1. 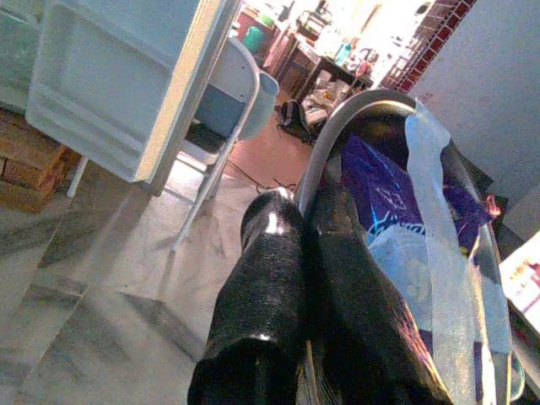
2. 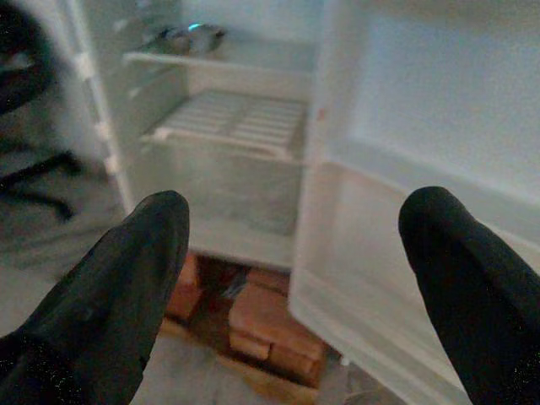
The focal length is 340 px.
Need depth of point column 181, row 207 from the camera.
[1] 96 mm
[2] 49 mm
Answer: 1
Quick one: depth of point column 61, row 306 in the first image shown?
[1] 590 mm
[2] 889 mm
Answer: 2
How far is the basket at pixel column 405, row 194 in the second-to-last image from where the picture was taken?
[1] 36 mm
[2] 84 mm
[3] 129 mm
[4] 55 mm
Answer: 3
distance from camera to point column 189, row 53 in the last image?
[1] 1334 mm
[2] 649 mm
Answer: 2
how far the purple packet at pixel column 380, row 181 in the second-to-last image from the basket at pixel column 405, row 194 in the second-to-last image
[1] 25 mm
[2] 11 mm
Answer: 2
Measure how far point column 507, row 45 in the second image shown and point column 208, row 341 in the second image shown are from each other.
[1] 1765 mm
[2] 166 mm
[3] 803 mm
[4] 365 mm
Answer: 3
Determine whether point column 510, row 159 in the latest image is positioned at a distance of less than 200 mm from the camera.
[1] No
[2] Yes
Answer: 1
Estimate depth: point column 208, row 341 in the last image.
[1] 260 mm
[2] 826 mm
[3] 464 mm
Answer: 2
